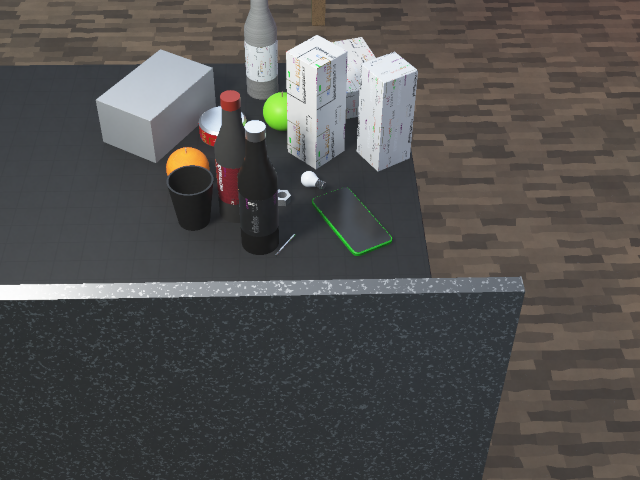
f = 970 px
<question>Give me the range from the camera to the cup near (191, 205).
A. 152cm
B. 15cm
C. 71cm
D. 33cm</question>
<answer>A</answer>
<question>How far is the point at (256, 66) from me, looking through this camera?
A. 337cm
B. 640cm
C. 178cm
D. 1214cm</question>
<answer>C</answer>
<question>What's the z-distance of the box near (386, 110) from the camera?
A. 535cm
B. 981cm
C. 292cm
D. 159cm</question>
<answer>D</answer>
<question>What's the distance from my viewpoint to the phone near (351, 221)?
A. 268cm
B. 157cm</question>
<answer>B</answer>
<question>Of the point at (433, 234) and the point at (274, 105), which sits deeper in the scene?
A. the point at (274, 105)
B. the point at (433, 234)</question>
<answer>B</answer>
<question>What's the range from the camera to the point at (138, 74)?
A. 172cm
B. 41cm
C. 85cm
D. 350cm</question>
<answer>A</answer>
